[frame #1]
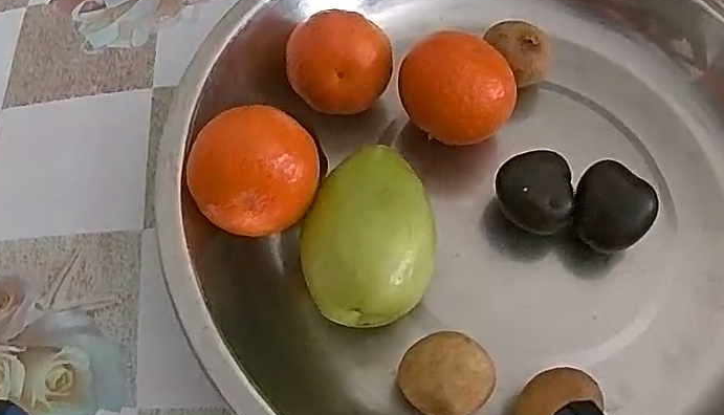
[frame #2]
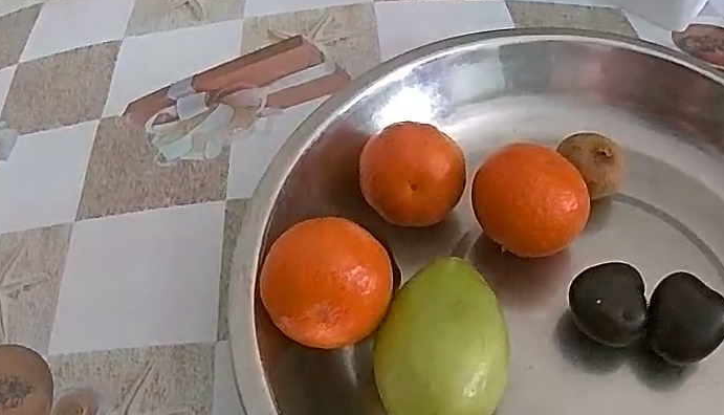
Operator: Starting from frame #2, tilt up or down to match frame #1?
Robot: down
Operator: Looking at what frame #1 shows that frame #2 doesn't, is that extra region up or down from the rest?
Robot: down
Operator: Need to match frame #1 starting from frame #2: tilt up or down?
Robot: down
